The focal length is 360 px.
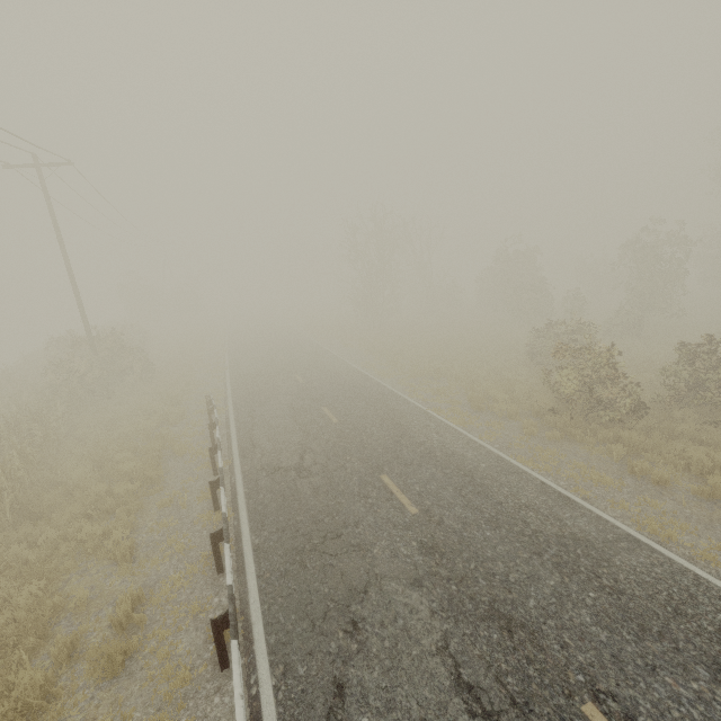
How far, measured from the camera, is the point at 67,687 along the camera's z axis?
17.7 feet

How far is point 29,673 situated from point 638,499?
462 inches

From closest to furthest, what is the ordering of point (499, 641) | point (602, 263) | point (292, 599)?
1. point (499, 641)
2. point (292, 599)
3. point (602, 263)

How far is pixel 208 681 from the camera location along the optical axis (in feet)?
17.5

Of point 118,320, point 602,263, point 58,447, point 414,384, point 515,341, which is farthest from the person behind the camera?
point 118,320

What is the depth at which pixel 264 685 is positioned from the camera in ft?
16.6

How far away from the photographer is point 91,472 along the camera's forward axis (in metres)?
11.5

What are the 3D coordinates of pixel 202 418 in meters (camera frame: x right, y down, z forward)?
(-6.90, 2.53, 15.71)

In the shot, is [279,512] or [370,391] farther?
[370,391]

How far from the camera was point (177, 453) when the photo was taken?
12.3 meters

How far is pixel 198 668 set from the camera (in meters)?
5.51

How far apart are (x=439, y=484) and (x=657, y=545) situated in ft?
14.2

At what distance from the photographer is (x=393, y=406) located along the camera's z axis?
48.5 feet

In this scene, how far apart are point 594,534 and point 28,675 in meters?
9.64

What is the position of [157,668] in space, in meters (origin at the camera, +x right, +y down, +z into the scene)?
(-3.13, 4.75, 5.55)

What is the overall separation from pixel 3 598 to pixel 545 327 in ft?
68.8

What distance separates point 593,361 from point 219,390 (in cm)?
1682

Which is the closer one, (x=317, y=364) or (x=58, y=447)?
(x=58, y=447)

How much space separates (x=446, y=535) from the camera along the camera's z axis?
7.41 meters

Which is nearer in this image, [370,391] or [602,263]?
[370,391]

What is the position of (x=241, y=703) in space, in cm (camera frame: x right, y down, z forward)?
(-136, 393, 413)

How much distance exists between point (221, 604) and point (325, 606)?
1.99 m
